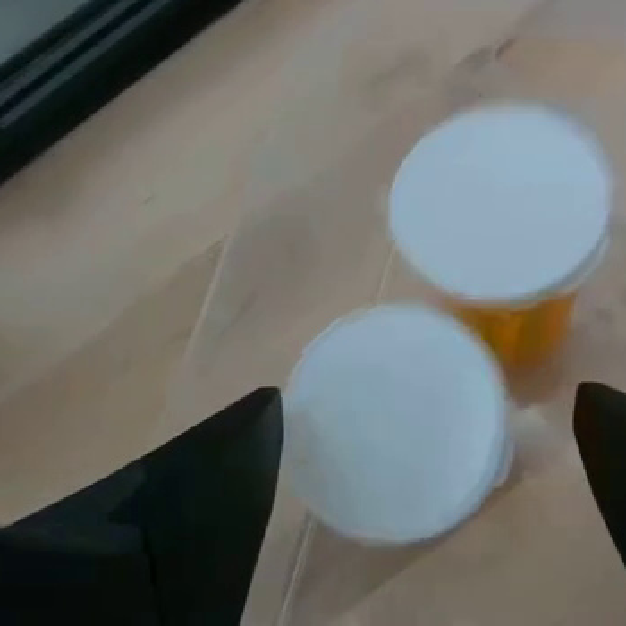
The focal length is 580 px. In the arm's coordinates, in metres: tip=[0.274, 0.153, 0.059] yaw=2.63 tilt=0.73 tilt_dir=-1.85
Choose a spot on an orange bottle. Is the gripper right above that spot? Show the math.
Orange bottle: pixel (394, 421)
Going straight down, the gripper lands at: (425, 411)
Gap right in the image: about -0.006 m
Gap up in the image: about -0.002 m
Image right, in the arm's axes = (cos(yaw), sin(yaw)) = (cos(2.63), sin(2.63)) = (-0.872, 0.490)
Image up, in the arm's axes = (-sin(yaw), cos(yaw)) = (-0.490, -0.872)
Move = gap right * image right + gap up * image up = -0.006 * (-0.872, 0.490) + (-0.002) * (-0.490, -0.872) = (0.006, -0.001) m
Target = tip + move = (0.274, 0.153) + (0.006, -0.001) = (0.280, 0.152) m
Length of the move = sqrt(0.006^2 + (-0.001)^2) = 0.006 m
Lined up (within 0.02 m)? 0.006 < 0.02, so yes
